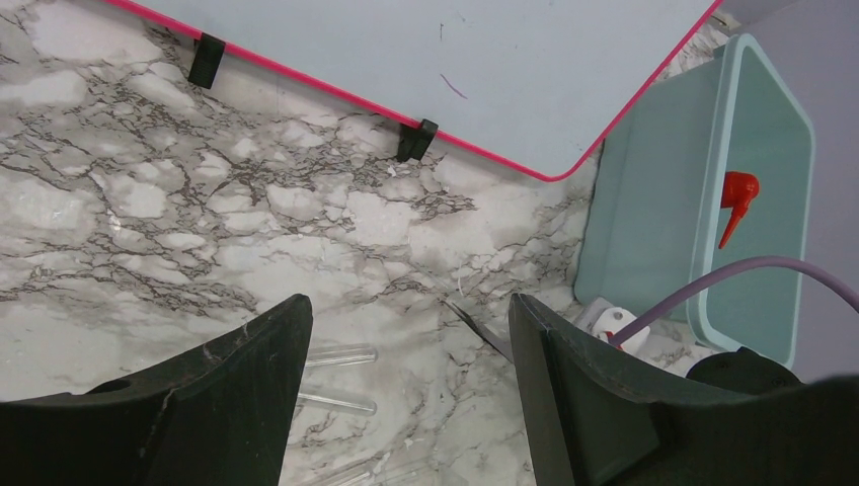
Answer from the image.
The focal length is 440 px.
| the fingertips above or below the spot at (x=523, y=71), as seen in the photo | below |
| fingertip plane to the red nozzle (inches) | 8.1 |
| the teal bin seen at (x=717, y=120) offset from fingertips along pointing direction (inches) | 9.6 |
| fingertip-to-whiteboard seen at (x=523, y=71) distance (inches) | 9.5 |
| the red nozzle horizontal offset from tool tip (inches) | 11.2 right |
